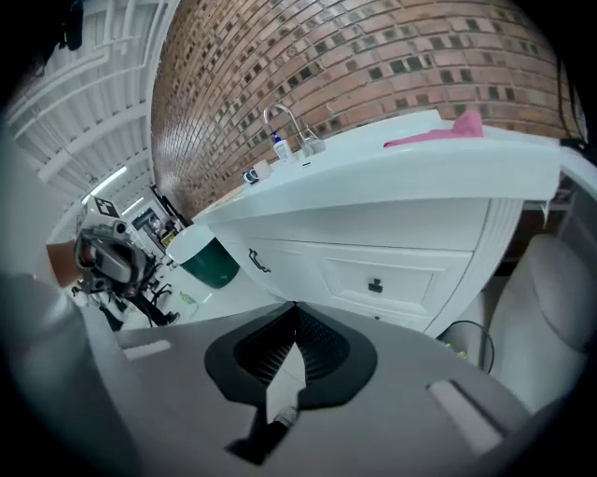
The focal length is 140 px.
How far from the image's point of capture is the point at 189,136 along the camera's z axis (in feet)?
3.815

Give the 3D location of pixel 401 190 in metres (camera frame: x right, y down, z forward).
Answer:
(0.101, -0.043, 0.116)

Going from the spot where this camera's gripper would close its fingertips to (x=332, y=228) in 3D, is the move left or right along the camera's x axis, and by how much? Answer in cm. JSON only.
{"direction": "right", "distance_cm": 6.6}

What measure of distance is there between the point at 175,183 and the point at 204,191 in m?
1.488

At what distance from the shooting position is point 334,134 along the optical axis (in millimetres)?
571

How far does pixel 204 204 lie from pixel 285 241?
230.7cm

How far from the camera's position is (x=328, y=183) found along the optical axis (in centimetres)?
15.6

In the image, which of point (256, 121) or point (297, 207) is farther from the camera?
point (256, 121)

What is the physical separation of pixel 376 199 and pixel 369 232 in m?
0.075

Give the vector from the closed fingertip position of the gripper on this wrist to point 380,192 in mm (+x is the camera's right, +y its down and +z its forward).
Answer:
(91, -96, 23)

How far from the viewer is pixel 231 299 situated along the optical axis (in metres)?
1.222

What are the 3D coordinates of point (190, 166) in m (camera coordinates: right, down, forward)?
(-1.457, -0.927, 1.540)

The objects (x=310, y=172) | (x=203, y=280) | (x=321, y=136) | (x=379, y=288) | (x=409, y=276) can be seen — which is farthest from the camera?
(x=203, y=280)

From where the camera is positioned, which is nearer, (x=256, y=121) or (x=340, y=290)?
(x=340, y=290)

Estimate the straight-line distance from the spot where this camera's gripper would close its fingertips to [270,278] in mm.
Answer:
572

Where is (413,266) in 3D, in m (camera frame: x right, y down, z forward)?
(0.189, 0.054, 0.190)

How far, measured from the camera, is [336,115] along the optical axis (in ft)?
1.671

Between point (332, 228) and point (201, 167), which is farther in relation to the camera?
point (201, 167)

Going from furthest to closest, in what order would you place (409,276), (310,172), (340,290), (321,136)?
(321,136)
(340,290)
(409,276)
(310,172)

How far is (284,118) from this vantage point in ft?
2.049

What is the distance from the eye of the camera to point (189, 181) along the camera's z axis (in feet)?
6.053

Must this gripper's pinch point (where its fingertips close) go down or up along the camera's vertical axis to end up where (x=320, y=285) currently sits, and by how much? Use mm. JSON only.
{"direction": "down", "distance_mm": 100}

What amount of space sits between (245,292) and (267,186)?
1.254 metres

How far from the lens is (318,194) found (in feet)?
0.565

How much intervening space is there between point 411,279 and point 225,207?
0.443 meters

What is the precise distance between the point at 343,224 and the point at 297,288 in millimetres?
391

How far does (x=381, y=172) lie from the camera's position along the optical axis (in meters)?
0.117
